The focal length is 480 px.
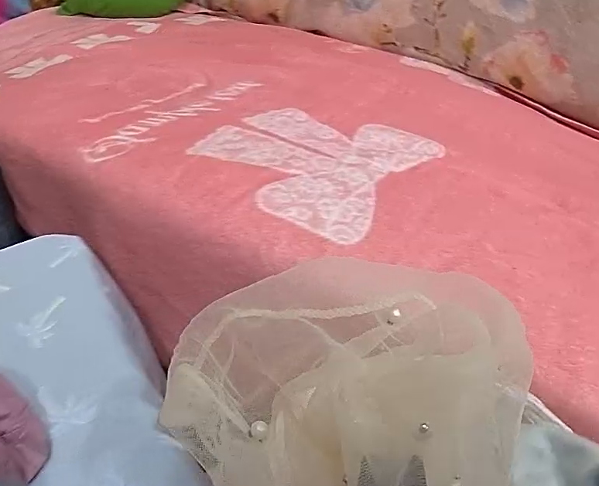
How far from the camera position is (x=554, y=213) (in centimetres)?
50.4

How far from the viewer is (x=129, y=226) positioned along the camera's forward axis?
455mm

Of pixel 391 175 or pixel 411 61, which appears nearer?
pixel 391 175

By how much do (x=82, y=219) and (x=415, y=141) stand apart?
0.41 m

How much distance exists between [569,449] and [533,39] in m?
0.85

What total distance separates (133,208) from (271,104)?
9.98 inches

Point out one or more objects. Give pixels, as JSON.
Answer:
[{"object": "cream mesh pouch", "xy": [354, 399]}]

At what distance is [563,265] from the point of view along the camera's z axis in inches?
16.86

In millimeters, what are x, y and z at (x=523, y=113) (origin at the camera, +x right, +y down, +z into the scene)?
(382, -248, 765)

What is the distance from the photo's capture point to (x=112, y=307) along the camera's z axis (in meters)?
0.38

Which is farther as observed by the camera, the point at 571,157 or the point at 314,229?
the point at 571,157

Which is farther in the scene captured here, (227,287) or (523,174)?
(523,174)

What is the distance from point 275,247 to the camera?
39.4 cm

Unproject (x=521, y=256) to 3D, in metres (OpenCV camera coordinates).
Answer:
(0.215, 0.008, 0.429)

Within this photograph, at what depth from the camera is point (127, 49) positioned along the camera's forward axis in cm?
76.7

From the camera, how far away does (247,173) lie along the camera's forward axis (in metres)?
0.46

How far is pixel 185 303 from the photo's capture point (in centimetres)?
46.3

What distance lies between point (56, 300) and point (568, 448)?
0.39 meters
